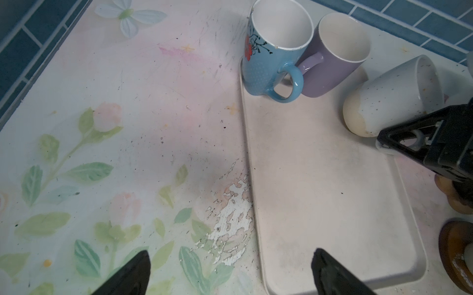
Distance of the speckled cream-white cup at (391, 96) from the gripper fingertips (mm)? 285 millimeters.
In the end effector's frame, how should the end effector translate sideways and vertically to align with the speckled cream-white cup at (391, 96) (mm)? 219 millimeters to the right, 55 millimeters up.
